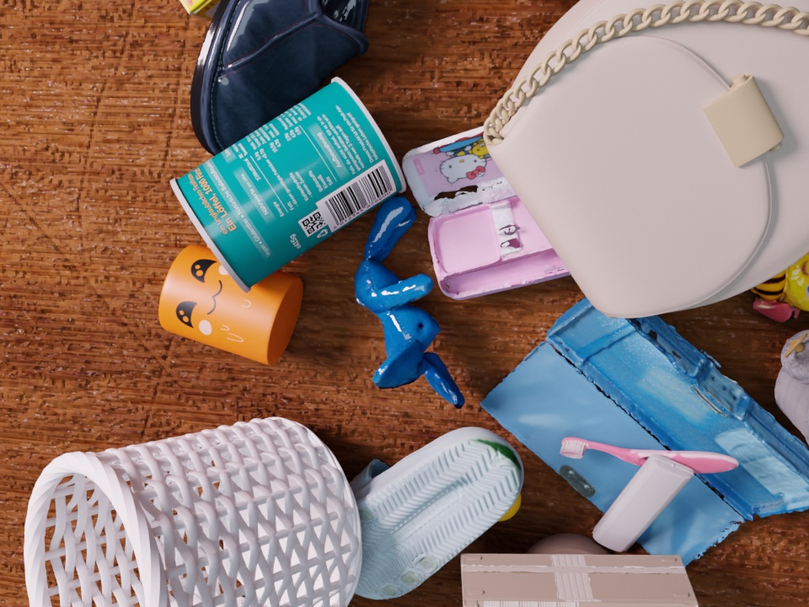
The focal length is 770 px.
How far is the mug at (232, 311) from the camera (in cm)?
65.4
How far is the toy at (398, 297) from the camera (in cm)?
61.7
